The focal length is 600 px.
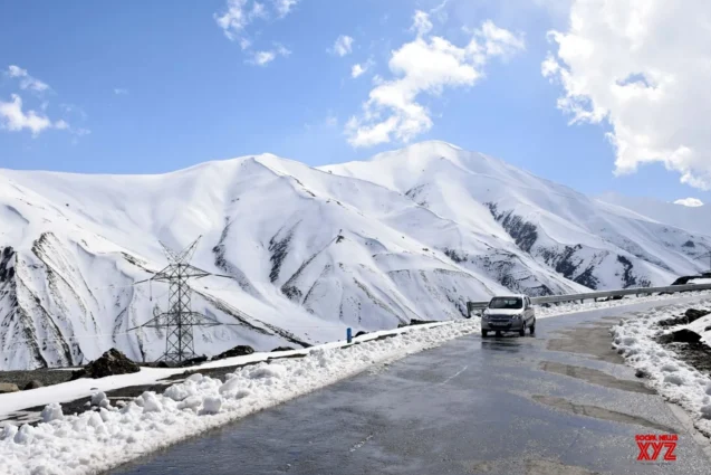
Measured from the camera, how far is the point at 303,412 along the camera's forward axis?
33.2 ft

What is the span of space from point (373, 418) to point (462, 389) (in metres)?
3.40

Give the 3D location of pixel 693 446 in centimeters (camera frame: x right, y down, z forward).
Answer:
(434, 269, 790)

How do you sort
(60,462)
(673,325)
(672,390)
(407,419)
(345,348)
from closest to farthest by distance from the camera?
(60,462), (407,419), (672,390), (345,348), (673,325)

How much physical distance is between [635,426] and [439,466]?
12.3 ft

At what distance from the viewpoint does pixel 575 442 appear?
8.14 metres

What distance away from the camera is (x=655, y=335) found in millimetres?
23066

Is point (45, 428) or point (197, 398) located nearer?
point (45, 428)

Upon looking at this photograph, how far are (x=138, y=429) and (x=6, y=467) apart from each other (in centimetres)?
217

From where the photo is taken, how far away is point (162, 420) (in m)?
9.02

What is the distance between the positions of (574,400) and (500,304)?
55.3ft

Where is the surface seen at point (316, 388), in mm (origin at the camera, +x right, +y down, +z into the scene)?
(-827, 3175, 12652)

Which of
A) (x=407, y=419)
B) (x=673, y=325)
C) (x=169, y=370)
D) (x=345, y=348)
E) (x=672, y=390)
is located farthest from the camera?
(x=673, y=325)

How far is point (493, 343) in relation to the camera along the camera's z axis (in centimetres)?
2252

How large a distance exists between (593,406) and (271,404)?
18.4ft

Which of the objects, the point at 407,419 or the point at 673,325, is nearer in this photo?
the point at 407,419

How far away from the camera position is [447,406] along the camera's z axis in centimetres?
1070

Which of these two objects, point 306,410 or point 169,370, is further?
point 169,370

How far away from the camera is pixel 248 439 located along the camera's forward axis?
27.3 feet

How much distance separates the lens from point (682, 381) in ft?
40.2

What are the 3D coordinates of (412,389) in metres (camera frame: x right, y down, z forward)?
(1.17, 3.14, 12.50)

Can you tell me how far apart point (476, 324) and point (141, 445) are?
26.2 metres

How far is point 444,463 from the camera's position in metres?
7.19
